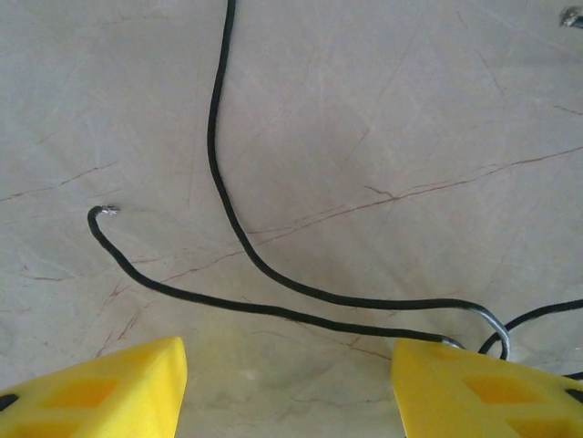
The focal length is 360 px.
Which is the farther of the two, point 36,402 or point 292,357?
point 292,357

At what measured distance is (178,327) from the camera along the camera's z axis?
3.74 inches

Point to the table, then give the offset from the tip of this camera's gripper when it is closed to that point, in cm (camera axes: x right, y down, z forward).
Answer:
(410,109), offset (2.9, -6.1, -0.8)

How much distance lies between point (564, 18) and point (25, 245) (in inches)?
5.61

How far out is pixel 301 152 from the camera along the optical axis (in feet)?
0.286

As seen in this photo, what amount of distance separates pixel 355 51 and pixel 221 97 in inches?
1.32

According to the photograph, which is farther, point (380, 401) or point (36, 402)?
point (380, 401)

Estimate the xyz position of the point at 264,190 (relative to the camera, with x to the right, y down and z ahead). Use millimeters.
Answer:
(-5, -7, 89)

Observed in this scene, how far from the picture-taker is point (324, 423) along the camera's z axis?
0.096 meters

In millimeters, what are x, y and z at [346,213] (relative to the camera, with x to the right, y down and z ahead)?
(15, -2, 88)

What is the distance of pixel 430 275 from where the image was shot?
8.9 centimetres

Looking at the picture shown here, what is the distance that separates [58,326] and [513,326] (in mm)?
120

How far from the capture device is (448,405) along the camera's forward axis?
64 millimetres

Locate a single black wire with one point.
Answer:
(273,274)

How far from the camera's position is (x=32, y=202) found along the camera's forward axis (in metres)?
0.093

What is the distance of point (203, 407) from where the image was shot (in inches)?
3.85

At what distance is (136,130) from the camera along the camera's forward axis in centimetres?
8.9

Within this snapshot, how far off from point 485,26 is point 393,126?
0.098 feet
